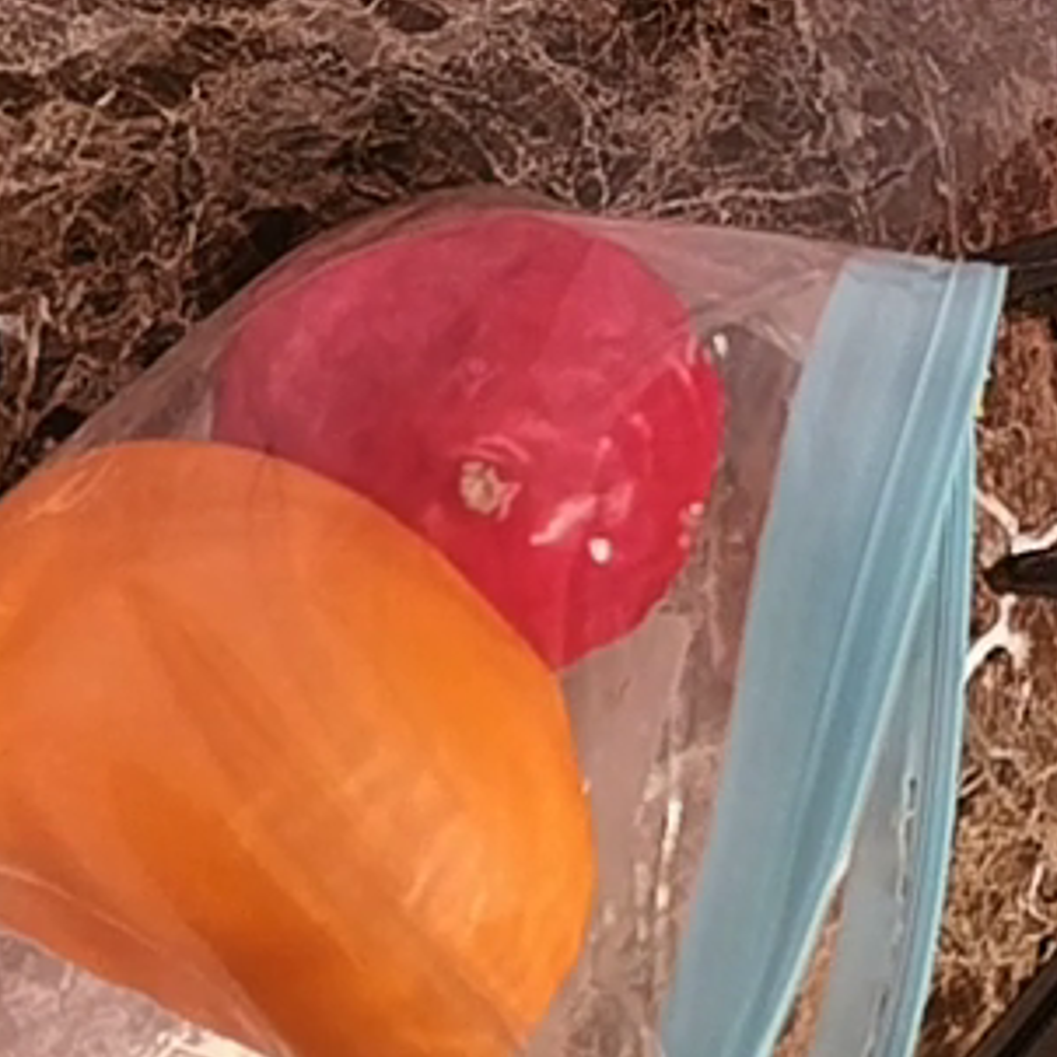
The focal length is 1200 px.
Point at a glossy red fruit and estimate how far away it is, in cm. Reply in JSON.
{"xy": [491, 372], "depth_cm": 13.8}
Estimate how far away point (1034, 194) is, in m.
0.361
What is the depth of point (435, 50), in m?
0.226
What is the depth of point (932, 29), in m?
0.335
